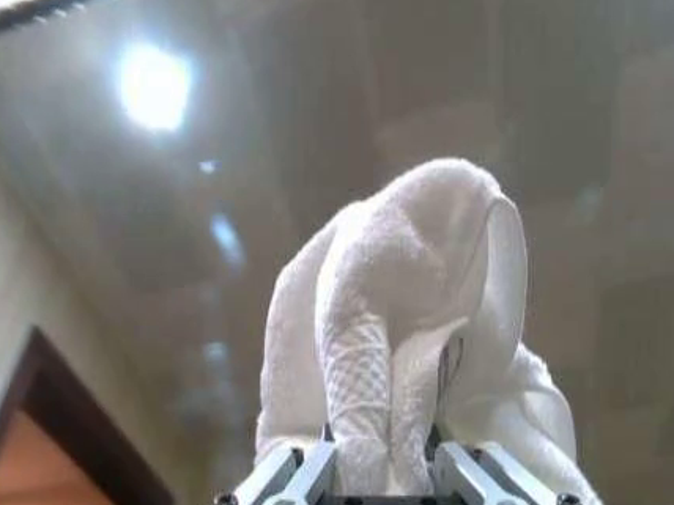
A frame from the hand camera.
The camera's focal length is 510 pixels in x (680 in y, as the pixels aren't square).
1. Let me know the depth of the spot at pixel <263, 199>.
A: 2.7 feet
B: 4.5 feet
B
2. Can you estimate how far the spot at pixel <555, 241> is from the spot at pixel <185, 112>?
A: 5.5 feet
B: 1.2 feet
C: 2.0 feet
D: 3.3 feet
D
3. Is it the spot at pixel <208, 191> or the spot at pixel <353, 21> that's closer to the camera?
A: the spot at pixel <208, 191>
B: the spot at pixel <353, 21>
B
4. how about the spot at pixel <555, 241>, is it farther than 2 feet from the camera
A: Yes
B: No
A
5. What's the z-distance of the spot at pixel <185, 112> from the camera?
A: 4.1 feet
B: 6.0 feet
A
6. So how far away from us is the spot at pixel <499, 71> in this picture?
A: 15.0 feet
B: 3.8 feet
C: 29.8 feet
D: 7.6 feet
B
